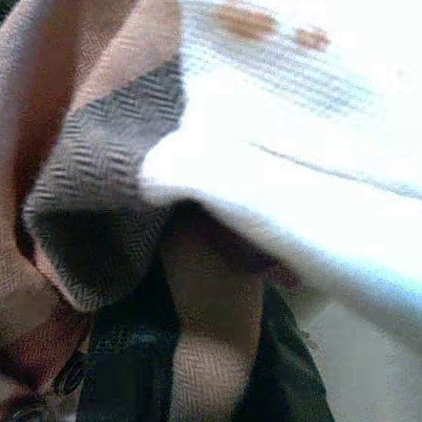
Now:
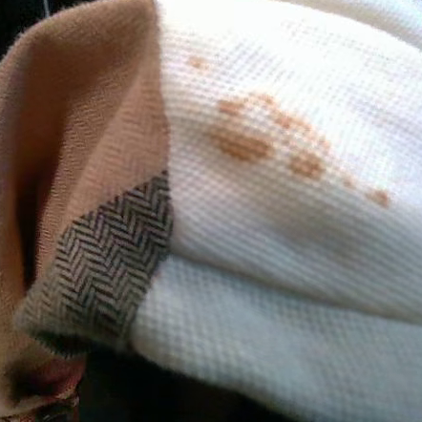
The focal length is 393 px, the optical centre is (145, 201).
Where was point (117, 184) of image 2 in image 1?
moved
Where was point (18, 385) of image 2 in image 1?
on the gripper
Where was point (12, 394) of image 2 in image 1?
on the gripper
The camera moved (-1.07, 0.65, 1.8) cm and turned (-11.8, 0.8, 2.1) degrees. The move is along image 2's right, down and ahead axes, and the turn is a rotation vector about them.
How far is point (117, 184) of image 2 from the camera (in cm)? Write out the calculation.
Match in image 1: it moved, so can't triangulate
Depth by eye ≈ 5.7 cm
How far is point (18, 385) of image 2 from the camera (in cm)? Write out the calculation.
Match in image 1: it moves with the camera, so can't triangulate
Depth by eye ≈ 9.0 cm
